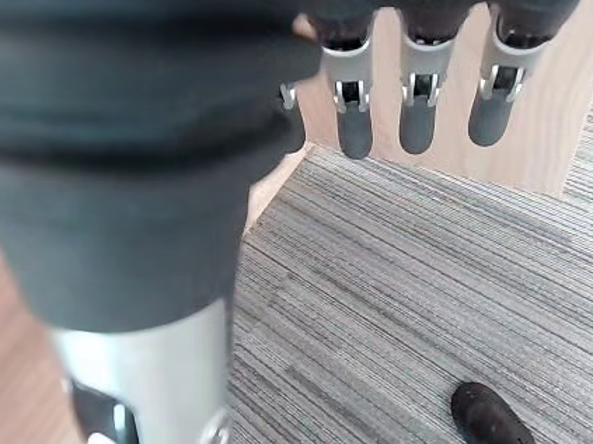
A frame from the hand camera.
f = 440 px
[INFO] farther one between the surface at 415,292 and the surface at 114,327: the surface at 415,292
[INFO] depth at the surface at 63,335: 2.5 inches
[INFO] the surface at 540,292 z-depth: 21.1 inches
